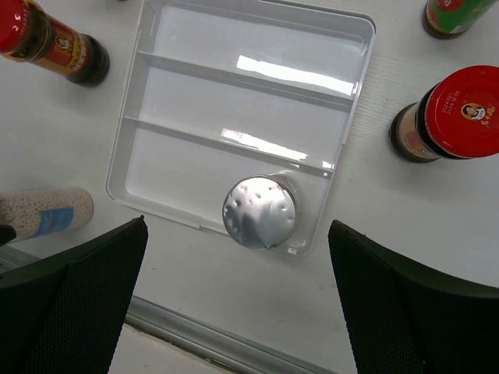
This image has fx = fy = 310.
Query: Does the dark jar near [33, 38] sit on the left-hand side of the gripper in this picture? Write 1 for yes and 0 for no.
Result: 1
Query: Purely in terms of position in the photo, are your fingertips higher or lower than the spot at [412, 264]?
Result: higher
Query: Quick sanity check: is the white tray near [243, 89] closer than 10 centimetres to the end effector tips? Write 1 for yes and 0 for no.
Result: 0
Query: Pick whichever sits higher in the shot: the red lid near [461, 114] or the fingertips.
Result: the red lid near [461, 114]
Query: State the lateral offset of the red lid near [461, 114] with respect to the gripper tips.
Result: right 16.0 centimetres
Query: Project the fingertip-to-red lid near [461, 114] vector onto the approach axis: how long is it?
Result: about 10.1 centimetres
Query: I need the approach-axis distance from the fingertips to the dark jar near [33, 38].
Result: about 23.4 centimetres
